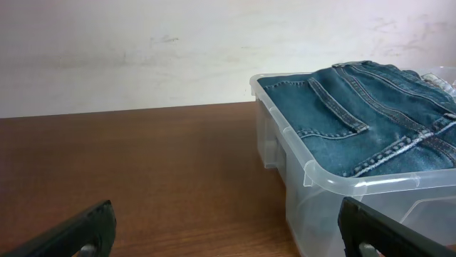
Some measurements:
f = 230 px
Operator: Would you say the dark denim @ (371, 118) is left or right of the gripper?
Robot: right
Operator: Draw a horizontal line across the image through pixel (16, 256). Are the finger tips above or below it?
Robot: above
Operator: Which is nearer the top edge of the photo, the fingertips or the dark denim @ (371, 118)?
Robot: the dark denim @ (371, 118)
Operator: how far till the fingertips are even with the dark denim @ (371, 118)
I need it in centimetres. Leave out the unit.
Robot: 17.7
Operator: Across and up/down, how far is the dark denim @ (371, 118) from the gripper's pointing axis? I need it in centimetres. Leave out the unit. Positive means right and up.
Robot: (16.7, -3.5)
